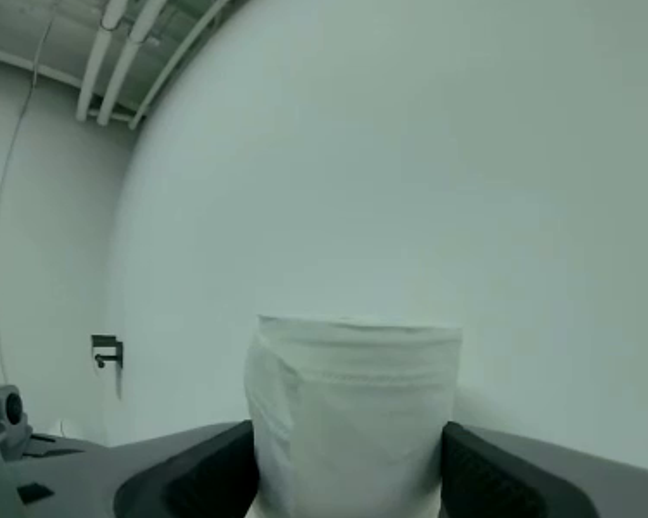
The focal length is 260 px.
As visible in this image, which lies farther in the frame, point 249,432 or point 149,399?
point 149,399

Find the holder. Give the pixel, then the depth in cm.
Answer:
(360, 454), 6.0 cm

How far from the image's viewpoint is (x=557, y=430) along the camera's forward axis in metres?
0.10

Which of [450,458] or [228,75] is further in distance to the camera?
[228,75]

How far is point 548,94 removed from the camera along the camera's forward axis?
13.9 cm

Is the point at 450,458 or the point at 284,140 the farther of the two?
the point at 284,140

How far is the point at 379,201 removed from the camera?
21.6cm

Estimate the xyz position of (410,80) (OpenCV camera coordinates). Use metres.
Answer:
(0.079, -0.175, 0.224)

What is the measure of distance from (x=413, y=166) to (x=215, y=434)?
21.5 cm

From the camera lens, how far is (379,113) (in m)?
0.24

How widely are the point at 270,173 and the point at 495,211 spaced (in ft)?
0.88

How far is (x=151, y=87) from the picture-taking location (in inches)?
67.45

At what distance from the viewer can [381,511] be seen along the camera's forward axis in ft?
0.19

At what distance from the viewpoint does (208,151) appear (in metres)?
0.52

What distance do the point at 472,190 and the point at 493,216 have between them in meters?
0.03

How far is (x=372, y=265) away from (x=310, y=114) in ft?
0.72

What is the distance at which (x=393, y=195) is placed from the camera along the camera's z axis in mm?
208

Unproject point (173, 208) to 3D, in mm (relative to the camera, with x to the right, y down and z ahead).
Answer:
(-361, -129, 595)
